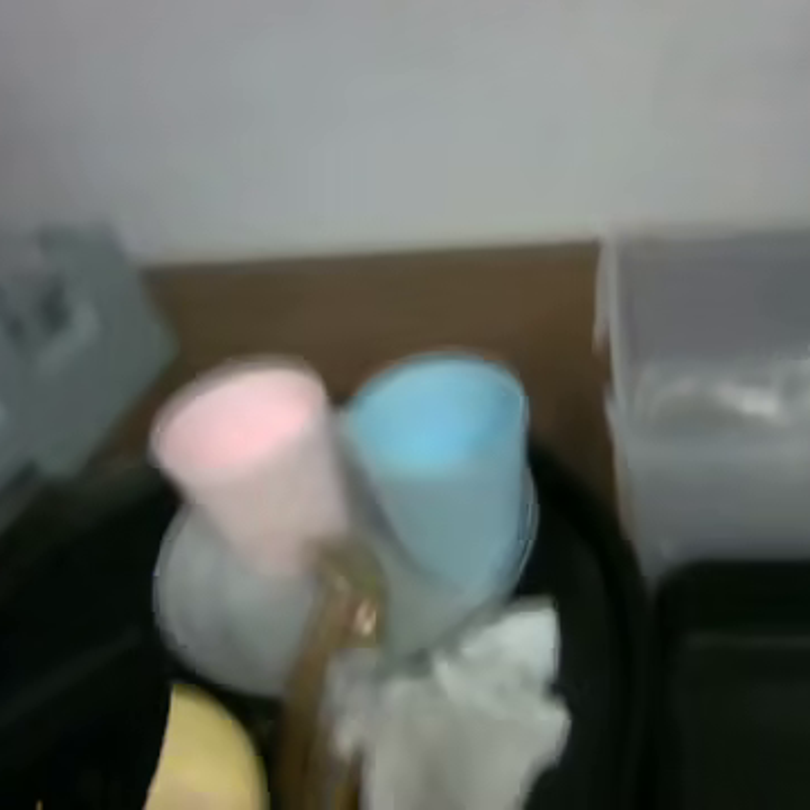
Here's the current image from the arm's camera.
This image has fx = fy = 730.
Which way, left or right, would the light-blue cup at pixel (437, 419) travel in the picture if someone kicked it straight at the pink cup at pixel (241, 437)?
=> Left.
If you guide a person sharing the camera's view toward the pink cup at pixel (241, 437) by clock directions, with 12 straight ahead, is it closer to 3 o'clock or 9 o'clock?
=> 9 o'clock.
